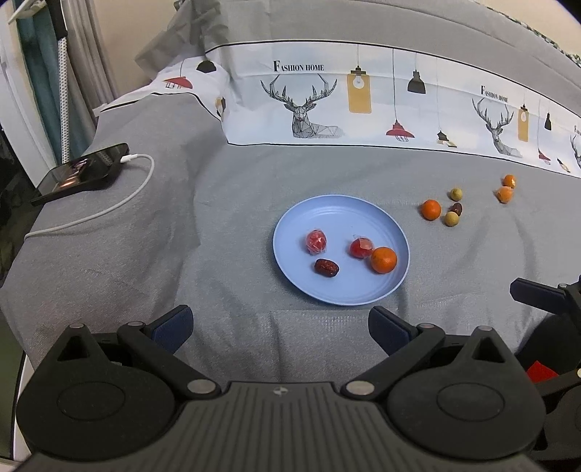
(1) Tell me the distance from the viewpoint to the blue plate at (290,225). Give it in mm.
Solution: 406
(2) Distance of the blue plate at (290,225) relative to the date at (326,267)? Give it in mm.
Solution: 92
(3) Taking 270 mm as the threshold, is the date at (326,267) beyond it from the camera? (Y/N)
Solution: Y
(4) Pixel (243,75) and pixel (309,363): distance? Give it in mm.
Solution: 633
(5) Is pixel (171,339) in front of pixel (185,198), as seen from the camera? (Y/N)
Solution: Y
